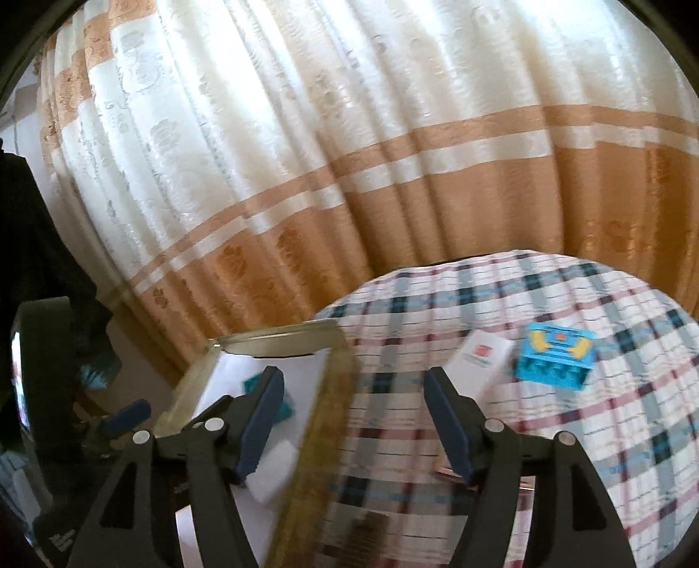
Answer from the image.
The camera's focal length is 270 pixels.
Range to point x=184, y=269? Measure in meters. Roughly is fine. 0.60
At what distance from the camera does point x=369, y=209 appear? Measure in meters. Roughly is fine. 0.40
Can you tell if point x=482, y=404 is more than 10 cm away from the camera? Yes.
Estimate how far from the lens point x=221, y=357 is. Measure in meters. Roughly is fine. 0.33
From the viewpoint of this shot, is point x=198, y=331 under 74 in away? Yes.
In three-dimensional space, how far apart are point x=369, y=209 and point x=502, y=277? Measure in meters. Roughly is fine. 0.22
